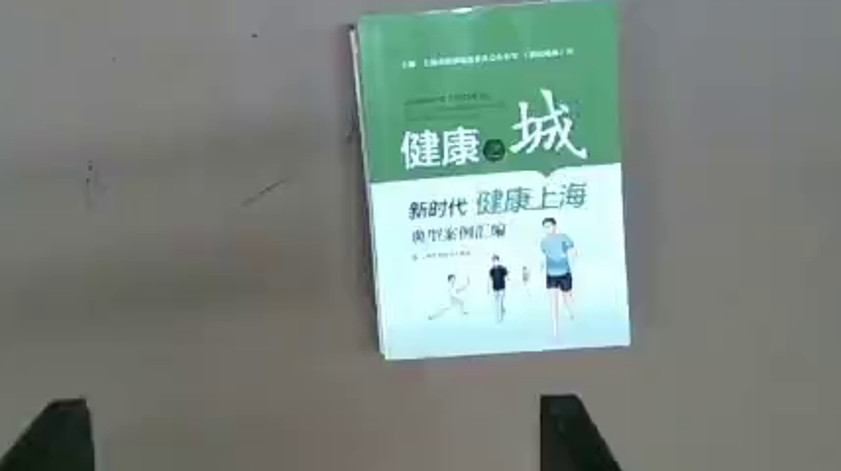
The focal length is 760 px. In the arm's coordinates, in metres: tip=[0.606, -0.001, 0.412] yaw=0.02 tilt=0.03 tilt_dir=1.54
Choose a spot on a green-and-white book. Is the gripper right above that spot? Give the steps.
Green-and-white book: pixel (494, 181)
Going straight down, the gripper lands at: (353, 161)
Gap right in the picture ≈ 0.096 m
Gap up in the picture ≈ -0.010 m
Picture right, in the arm's axes = (cos(yaw), sin(yaw)) = (cos(0.02), sin(0.02)) = (1.000, 0.020)
Picture up, in the arm's axes = (-sin(yaw), cos(yaw)) = (-0.020, 1.000)
Move = gap right × picture right + gap up × picture up = 0.096 × (1.000, 0.020) + (-0.010) × (-0.020, 1.000) = (0.096, -0.008) m
Goal = tip + move = (0.606, -0.001) + (0.096, -0.008) = (0.702, -0.009) m
Distance to move = √(0.096² + (-0.008)²) = 0.096 m
Lined up (within 0.02 m)? 0.096 ≥ 0.02, so no
